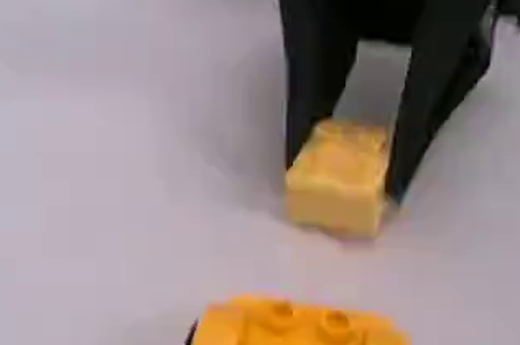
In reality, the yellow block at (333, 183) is 3.3 cm wide.
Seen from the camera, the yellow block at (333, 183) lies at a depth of 21.6 cm.
